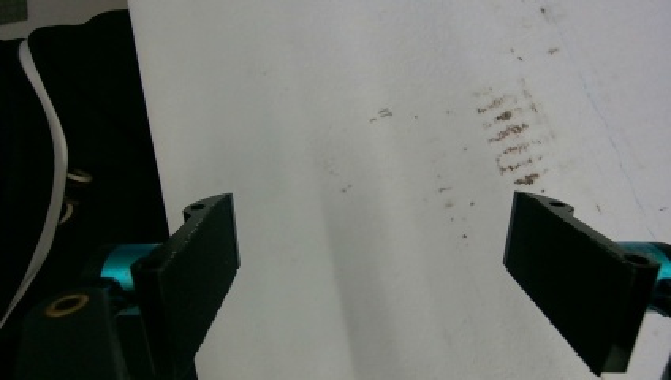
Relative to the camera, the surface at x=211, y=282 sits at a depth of 3.4 inches.
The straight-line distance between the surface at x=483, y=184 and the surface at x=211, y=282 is 7.5 inches.
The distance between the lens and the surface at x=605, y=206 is 8.6 inches.
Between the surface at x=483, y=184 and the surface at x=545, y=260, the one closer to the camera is the surface at x=545, y=260.
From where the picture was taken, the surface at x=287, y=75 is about 9.7 inches away.
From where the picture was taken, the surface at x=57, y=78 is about 13.7 inches away.
